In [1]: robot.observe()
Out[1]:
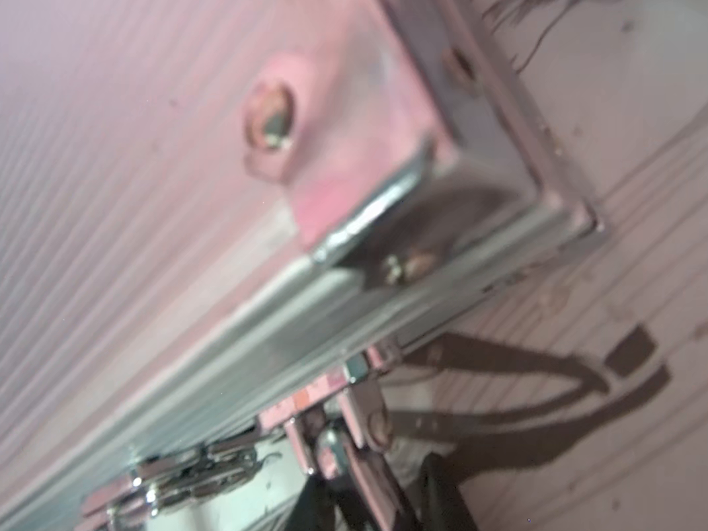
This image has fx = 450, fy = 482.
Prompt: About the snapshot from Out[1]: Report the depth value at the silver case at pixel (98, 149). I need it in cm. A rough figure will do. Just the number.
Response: 8

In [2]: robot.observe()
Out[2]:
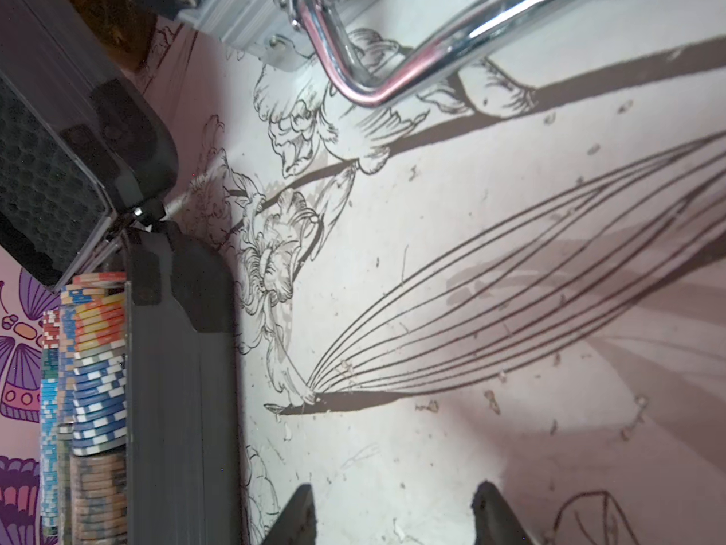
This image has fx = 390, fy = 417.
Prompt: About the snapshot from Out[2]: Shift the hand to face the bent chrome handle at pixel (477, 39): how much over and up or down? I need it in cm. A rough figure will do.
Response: right by 2, then up by 10

